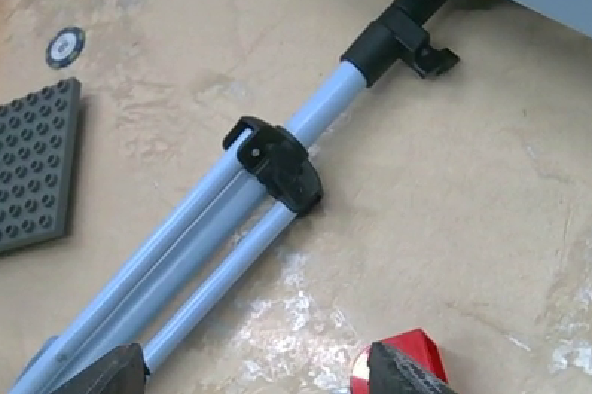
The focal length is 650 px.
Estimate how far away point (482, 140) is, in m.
0.338
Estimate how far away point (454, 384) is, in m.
0.304
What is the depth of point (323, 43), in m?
0.409
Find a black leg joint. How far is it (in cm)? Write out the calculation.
Pixel: (274, 156)
Edge pixels: (238, 121), (318, 201)
Size in pixels = √((318 − 238)² + (201 − 121)²) = 113 px
Actual size ≈ 6.0 cm
Depth = focal length × actual size ÷ size in pixels = 650 × 6.0 ÷ 113 = 34.5 cm
